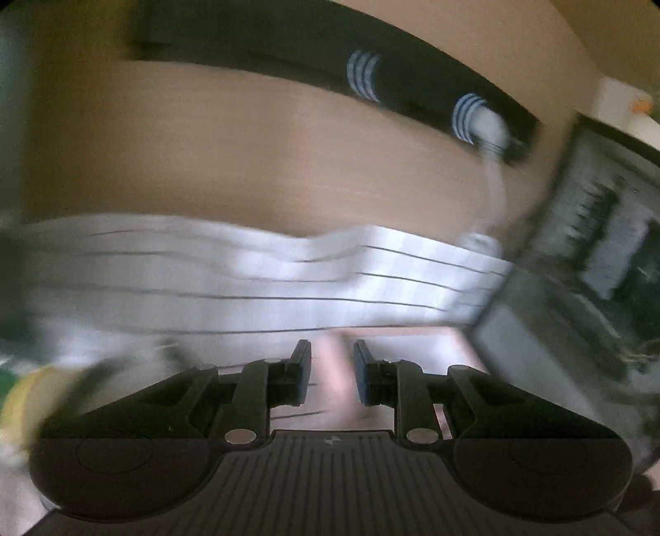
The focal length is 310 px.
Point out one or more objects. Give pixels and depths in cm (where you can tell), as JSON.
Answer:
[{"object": "white cable", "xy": [495, 185]}, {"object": "brown table", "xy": [247, 144], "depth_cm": 27.2}, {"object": "black strip", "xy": [288, 37], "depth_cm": 20.5}]

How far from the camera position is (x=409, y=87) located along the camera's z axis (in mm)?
254

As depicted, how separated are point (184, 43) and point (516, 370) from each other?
54.8cm

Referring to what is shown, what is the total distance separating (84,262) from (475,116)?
433 millimetres

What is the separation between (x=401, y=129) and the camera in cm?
31.1

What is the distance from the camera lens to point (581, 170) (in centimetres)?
28.2

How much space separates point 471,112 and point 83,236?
1.362 feet

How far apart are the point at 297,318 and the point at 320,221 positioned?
118mm

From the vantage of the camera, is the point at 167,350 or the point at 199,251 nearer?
the point at 167,350

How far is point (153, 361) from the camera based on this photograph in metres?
0.254

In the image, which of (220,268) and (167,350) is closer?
(167,350)

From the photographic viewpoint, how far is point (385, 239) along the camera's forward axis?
37.7cm

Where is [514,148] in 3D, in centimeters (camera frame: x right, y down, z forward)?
(25.7, -17.0, 34.9)

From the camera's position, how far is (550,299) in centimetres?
34.0

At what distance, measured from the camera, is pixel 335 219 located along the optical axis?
347 mm

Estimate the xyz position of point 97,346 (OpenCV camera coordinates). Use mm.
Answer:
(-229, 76, 235)

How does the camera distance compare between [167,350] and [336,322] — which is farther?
[336,322]

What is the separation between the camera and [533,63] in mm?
280
